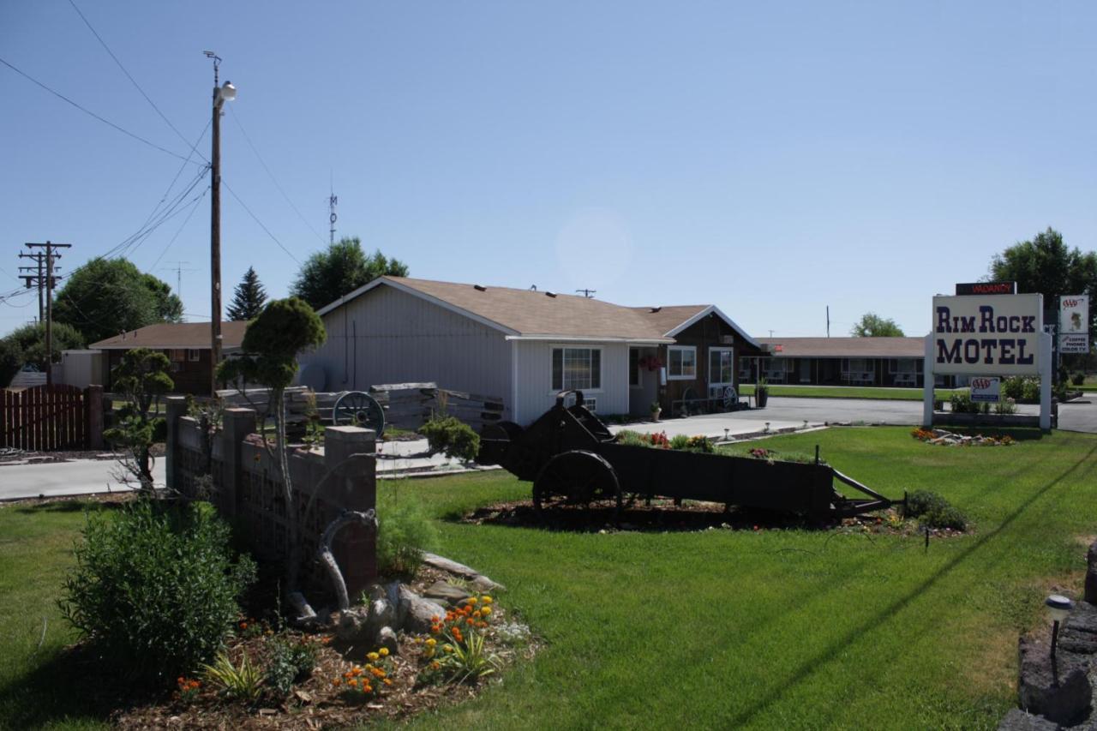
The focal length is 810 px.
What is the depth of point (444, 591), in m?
5.81
